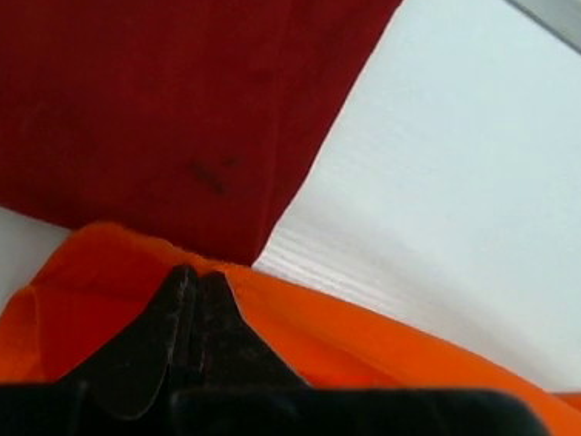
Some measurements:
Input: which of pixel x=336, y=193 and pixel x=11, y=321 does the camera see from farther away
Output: Pixel x=336, y=193
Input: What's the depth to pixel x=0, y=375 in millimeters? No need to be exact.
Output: 236 mm
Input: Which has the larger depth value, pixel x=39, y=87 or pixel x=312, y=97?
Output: Pixel x=312, y=97
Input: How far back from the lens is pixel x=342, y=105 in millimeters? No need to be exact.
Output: 297 mm
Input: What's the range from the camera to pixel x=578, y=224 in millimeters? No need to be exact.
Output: 393 mm
